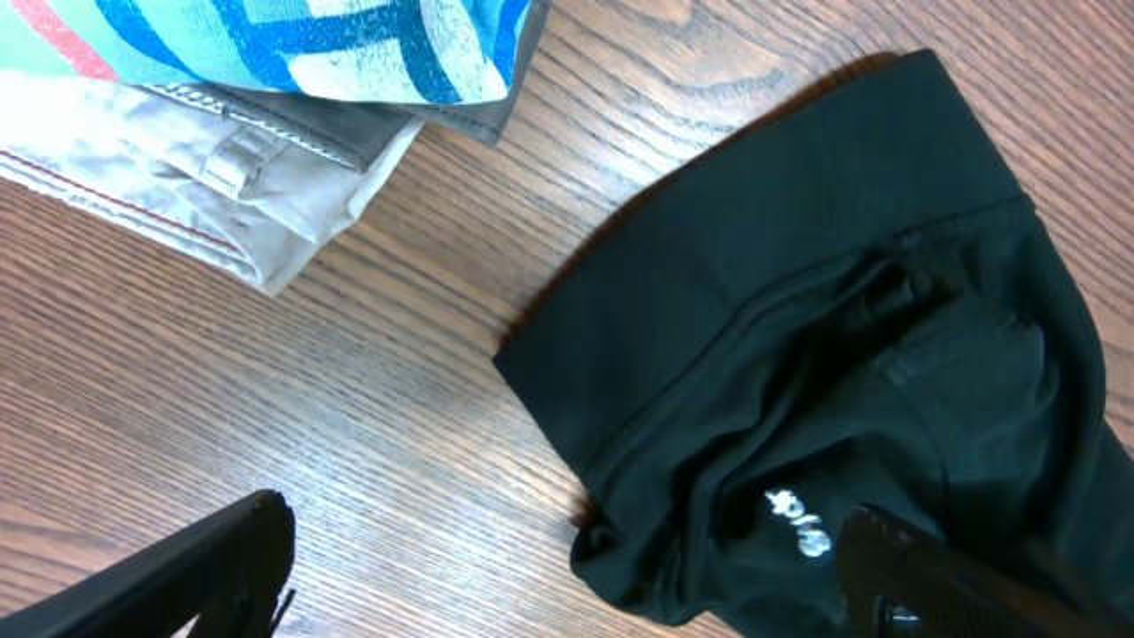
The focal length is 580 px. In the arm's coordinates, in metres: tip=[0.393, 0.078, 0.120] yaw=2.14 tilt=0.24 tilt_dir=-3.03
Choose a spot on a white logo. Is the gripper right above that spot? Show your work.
White logo: at (789, 507)
Spot straight below the gripper: (531, 336)
Error right in the image ≈ 0.091 m
Error up in the image ≈ -0.058 m
Image right, in the arm's axes = (cos(yaw), sin(yaw)) = (cos(2.14), sin(2.14)) = (-0.539, 0.842)
Image up, in the arm's axes = (-sin(yaw), cos(yaw)) = (-0.842, -0.539)
Move = error right * image right + error up * image up = 0.091 * (-0.539, 0.842) + (-0.058) * (-0.842, -0.539) = (0.000, 0.108) m
Target = tip + move = (0.393, 0.078) + (0.000, 0.108) = (0.393, 0.186) m
Distance to move = sqrt(0.000^2 + 0.108^2) = 0.108 m
Lined up (within 0.02 m)? 0.108 >= 0.02, so no
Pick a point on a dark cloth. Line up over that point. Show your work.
Dark cloth: at (817, 337)
Spot straight below the gripper: (531, 336)
Error right in the image ≈ 0.106 m
Error up in the image ≈ 0.000 m
Image right, in the arm's axes = (cos(yaw), sin(yaw)) = (cos(2.14), sin(2.14)) = (-0.539, 0.842)
Image up, in the arm's axes = (-sin(yaw), cos(yaw)) = (-0.842, -0.539)
Move = error right * image right + error up * image up = 0.106 * (-0.539, 0.842) + 0.000 * (-0.842, -0.539) = (-0.057, 0.089) m
Target = tip + move = (0.393, 0.078) + (-0.057, 0.089) = (0.336, 0.167) m
Distance to move = sqrt((-0.057)^2 + 0.089^2) = 0.106 m
Lined up before moving (within 0.02 m)? 0.106 >= 0.02, so no
